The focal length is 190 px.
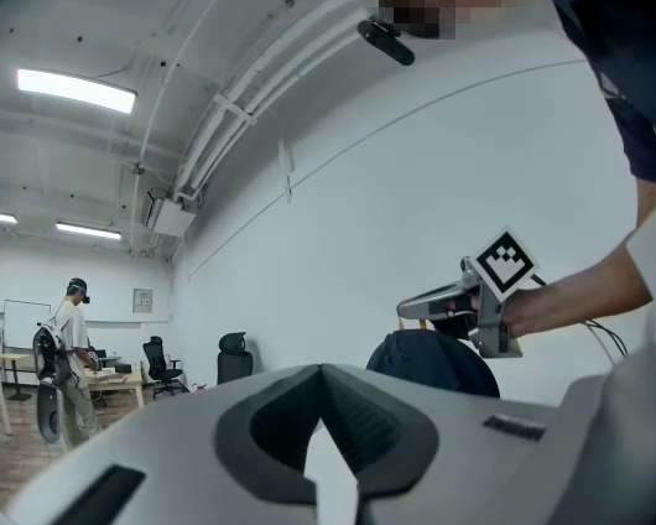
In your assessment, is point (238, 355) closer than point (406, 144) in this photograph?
No

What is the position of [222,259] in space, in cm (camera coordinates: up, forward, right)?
(4.6, 188.6, -116.9)

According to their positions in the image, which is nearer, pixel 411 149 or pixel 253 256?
pixel 411 149

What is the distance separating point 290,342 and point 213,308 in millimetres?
1353

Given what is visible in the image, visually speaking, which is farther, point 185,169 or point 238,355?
point 185,169

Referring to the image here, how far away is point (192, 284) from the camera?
2.505 metres

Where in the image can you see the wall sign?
(140, 300)

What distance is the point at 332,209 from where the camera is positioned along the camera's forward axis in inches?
41.81

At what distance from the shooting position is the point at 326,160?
1.146 m

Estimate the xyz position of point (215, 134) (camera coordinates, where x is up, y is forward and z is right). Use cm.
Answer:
(119.1, 136.0, -99.7)

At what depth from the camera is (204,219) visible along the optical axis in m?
2.456

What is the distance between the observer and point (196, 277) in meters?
2.422

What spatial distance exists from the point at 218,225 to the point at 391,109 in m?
2.140

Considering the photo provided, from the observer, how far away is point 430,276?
708mm

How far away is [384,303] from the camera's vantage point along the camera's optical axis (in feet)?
2.640

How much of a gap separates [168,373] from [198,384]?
107.7cm

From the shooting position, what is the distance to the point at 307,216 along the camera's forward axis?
1175 millimetres

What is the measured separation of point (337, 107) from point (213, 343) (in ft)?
8.641
